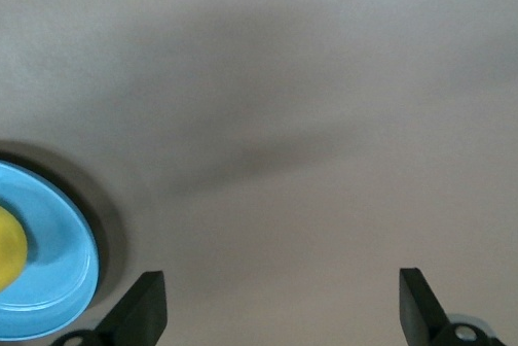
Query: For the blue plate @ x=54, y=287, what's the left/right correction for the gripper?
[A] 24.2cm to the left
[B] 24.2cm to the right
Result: [A]
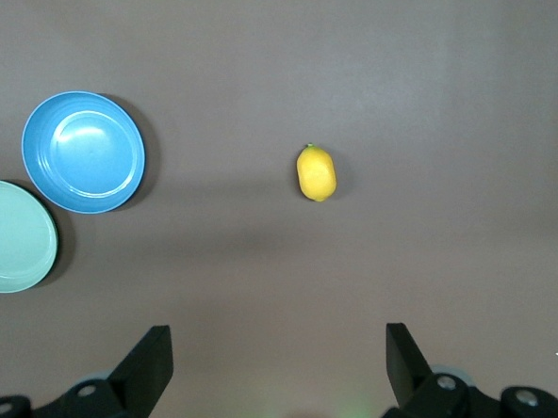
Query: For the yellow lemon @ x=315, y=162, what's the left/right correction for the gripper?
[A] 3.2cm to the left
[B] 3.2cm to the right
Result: [B]
